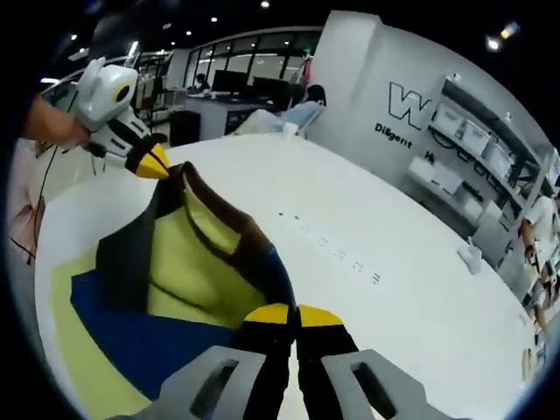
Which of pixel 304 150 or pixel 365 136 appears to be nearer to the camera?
pixel 304 150

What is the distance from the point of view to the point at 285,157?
2.111 ft

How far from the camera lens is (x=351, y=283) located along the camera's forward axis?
0.287m

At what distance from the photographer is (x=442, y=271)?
14.46 inches

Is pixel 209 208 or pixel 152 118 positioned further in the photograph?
pixel 152 118

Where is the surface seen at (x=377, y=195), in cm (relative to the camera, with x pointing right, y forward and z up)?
(30.7, 59.9, 8.2)

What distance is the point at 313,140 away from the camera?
2438 mm

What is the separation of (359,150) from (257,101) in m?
1.477

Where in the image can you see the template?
(74, 351)

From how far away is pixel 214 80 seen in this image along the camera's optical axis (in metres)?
1.902

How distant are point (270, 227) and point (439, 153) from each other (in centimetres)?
236.3

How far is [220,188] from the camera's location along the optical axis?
39.9 cm

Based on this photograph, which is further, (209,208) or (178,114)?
(178,114)

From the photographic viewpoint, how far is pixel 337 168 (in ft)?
2.264

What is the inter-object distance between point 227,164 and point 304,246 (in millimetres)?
335

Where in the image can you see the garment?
[192,253]

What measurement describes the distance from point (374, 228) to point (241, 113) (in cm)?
202.9

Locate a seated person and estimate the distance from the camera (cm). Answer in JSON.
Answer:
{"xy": [301, 109], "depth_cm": 162.9}

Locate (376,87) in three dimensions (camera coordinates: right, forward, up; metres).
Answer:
(1.098, 1.723, 1.675)

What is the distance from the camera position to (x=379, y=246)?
0.383 meters
